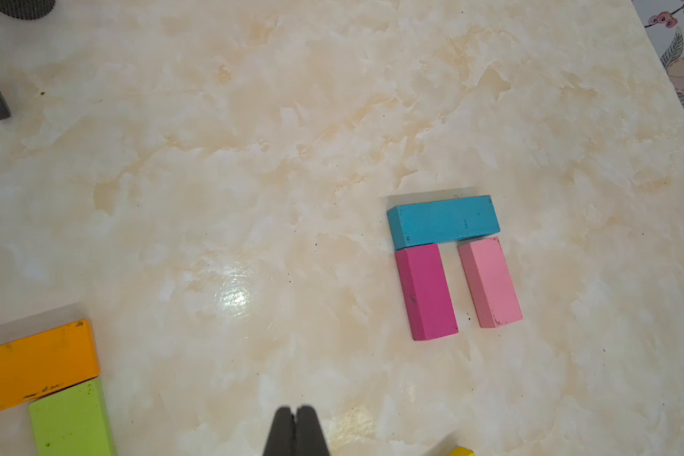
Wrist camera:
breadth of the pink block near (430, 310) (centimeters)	3.2
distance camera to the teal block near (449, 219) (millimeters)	291
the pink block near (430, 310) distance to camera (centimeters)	26.5
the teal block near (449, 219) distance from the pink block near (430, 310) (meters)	0.068
